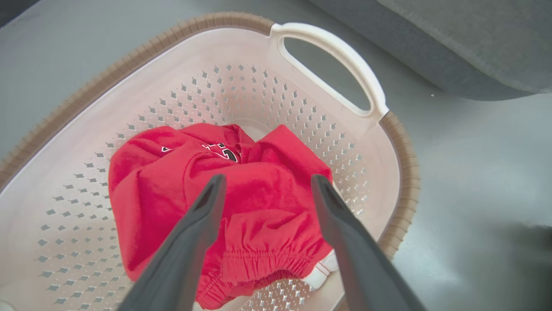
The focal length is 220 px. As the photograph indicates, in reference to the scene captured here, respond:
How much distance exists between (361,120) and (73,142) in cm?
23.5

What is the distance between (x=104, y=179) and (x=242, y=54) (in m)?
0.191

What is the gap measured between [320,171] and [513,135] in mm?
444

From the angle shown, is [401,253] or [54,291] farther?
[401,253]

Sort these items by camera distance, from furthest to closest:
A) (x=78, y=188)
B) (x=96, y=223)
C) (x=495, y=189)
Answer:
(x=495, y=189), (x=96, y=223), (x=78, y=188)

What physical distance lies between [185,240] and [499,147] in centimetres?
53.2

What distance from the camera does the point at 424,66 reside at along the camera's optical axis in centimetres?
28.3

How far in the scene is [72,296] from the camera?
0.178 meters

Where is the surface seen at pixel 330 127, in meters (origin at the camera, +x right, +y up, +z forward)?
(0.054, 0.027, 0.216)

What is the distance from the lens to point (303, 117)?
236 mm

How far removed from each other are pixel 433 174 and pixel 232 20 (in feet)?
1.225

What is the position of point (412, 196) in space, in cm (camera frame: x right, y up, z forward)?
(9.0, -2.7, 14.2)

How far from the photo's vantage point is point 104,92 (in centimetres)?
15.6

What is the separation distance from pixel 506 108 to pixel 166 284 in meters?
0.589

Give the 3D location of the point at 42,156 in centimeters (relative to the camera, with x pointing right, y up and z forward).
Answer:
(-17.3, -0.1, 15.0)

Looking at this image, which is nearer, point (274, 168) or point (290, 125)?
point (274, 168)

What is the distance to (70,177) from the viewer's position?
0.608 feet

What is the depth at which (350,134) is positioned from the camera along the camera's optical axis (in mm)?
199

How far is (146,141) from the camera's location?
190 mm

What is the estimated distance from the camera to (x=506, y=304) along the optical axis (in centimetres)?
29.5

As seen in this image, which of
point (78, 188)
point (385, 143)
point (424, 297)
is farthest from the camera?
point (424, 297)

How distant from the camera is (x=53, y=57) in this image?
390mm

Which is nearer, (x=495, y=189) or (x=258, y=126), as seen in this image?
(x=258, y=126)
